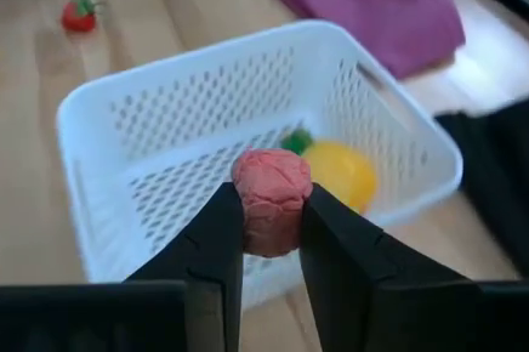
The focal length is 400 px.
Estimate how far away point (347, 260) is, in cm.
7.0
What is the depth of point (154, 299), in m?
0.035
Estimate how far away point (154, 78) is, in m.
0.255
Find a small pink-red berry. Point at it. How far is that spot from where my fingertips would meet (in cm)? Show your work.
Where the fingertips would meet: pixel (279, 200), depth ~ 10.9 cm
Small pink-red berry: pixel (271, 198), depth ~ 9.5 cm
Ahead = object depth - fingertip depth = 9.5 - 10.9 = -1.4 cm
Right of the fingertips ~ -0.3 cm
Down from the fingertips ~ -0.3 cm
Distance = sqrt(ahead**2 + right**2 + down**2) = sqrt((-1.4)**2 + (-0.3)**2 + (-0.3)**2) = 1.5 cm
